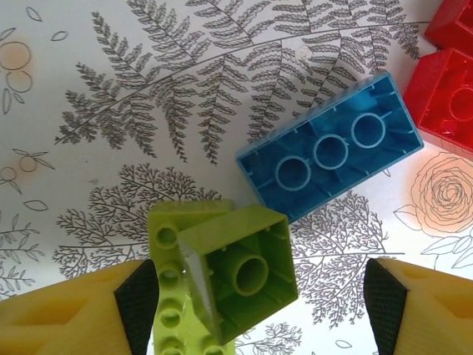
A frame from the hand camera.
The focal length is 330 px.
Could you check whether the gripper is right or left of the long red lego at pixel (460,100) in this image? left
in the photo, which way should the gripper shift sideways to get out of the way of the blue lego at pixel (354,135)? left
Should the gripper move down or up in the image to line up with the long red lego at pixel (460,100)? up
